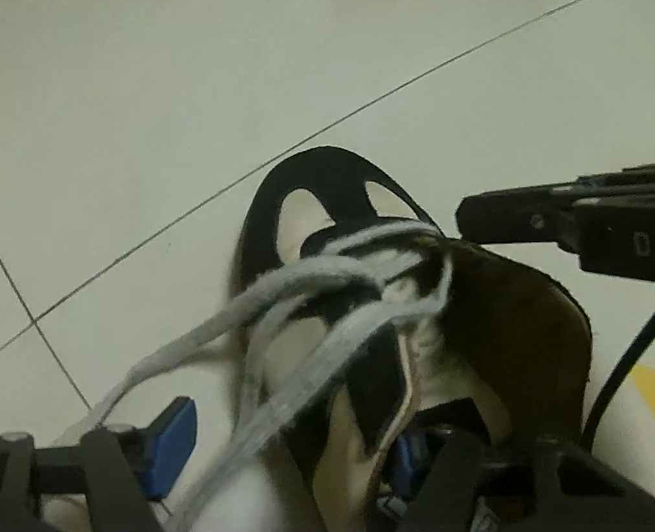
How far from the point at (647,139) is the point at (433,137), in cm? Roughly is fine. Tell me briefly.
Roughly 25 cm.
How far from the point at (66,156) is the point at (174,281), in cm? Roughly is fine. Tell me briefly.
Roughly 12 cm.
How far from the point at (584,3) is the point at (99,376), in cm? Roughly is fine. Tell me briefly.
Roughly 73 cm.
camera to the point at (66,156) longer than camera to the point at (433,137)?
No
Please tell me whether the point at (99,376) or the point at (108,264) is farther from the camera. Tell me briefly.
The point at (108,264) sits farther back.
